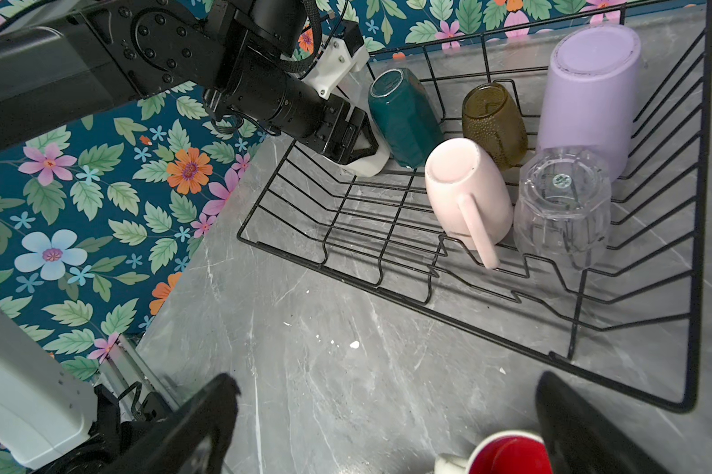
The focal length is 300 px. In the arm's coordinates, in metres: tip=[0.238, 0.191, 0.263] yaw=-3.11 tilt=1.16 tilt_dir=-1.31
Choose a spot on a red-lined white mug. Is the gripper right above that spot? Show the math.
Red-lined white mug: pixel (507, 465)
Spot straight below the gripper: (511, 427)
Offset right in the picture ≈ -0.007 m
Offset up in the picture ≈ -0.026 m
Picture right, in the arm's axes = (cos(yaw), sin(yaw)) = (cos(-3.11), sin(-3.11)) = (-1.000, -0.032)
Picture up, in the arm's axes = (-sin(yaw), cos(yaw)) = (0.032, -1.000)
Move = offset right × picture right + offset up × picture up = -0.007 × (-1.000, -0.032) + (-0.026) × (0.032, -1.000) = (0.006, 0.026) m
Goal = tip + move = (0.238, 0.191) + (0.006, 0.026) = (0.244, 0.217) m
Distance to move = √(0.006² + 0.026²) = 0.027 m
Lined up (within 0.02 m)? 0.027 ≥ 0.02, so no
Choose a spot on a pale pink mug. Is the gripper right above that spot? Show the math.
Pale pink mug: pixel (465, 186)
Spot straight below the gripper: (511, 427)
Offset right in the picture ≈ 0.023 m, after correcting for the viewing angle (in raw pixels, the point is left of the landing spot)
Offset up in the picture ≈ 0.162 m
Picture right, in the arm's axes = (cos(yaw), sin(yaw)) = (cos(-3.11), sin(-3.11)) = (-1.000, -0.032)
Picture up, in the arm's axes = (-sin(yaw), cos(yaw)) = (0.032, -1.000)
Move = offset right × picture right + offset up × picture up = 0.023 × (-1.000, -0.032) + 0.162 × (0.032, -1.000) = (-0.018, -0.163) m
Goal = tip + move = (0.238, 0.191) + (-0.018, -0.163) = (0.220, 0.028) m
Distance to move = √((-0.018)² + (-0.163)²) = 0.164 m
Lined up (within 0.02 m)? 0.164 ≥ 0.02, so no
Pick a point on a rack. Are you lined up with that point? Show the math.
Rack: pixel (606, 322)
Spot straight below the gripper: (511, 427)
Offset right in the picture ≈ 0.103 m
Offset up in the picture ≈ 0.074 m
Picture right, in the arm's axes = (cos(yaw), sin(yaw)) = (cos(-3.11), sin(-3.11)) = (-1.000, -0.032)
Picture up, in the arm's axes = (-sin(yaw), cos(yaw)) = (0.032, -1.000)
Move = offset right × picture right + offset up × picture up = 0.103 × (-1.000, -0.032) + 0.074 × (0.032, -1.000) = (-0.101, -0.077) m
Goal = tip + move = (0.238, 0.191) + (-0.101, -0.077) = (0.137, 0.114) m
Distance to move = √((-0.101)² + (-0.077)²) = 0.127 m
Lined up (within 0.02 m)? 0.127 ≥ 0.02, so no
